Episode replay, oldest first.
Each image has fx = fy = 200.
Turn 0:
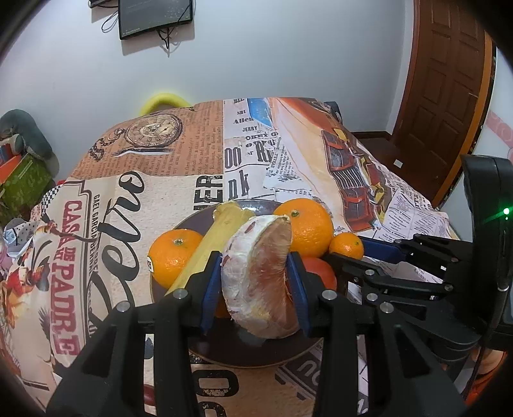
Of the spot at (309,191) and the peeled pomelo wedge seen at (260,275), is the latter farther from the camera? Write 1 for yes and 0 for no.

0

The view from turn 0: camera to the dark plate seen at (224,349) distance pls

12.2 cm

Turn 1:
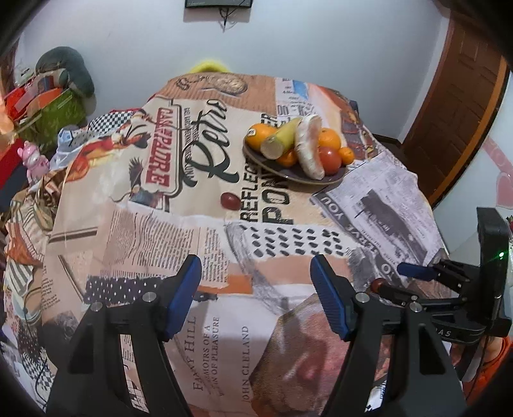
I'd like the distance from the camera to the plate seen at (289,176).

28.5 cm

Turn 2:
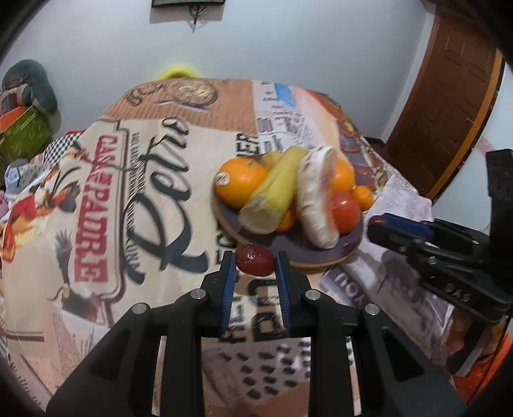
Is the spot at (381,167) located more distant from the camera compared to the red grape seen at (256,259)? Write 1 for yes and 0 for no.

1

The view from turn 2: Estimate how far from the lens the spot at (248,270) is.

11.3 cm

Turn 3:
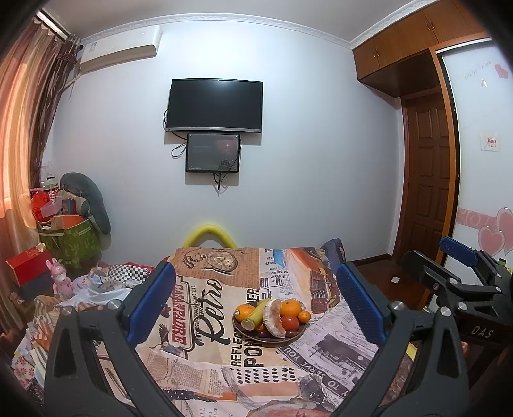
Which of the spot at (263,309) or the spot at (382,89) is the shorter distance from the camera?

The spot at (263,309)

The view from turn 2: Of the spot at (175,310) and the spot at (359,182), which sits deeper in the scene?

The spot at (359,182)

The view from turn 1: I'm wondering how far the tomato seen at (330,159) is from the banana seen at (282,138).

9.3 cm

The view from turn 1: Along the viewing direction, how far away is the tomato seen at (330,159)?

30.0 cm

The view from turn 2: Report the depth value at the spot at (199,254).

17.7 cm

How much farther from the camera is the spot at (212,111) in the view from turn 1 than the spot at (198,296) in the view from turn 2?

31.3 cm

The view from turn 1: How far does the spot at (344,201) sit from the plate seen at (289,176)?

9.9 cm

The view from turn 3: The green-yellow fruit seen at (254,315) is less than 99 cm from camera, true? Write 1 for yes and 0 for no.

1

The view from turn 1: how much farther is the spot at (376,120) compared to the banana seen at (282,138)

131.4 cm

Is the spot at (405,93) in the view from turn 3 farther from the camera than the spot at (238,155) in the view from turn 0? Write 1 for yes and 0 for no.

1

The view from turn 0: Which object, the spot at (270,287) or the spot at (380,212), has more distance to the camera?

The spot at (380,212)

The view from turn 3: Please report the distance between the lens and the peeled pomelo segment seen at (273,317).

40.8 cm

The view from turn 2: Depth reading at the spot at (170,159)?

24.8 cm

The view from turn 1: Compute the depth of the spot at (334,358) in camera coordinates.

13.2 cm

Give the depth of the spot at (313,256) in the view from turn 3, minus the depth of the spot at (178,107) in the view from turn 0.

-14.8 cm

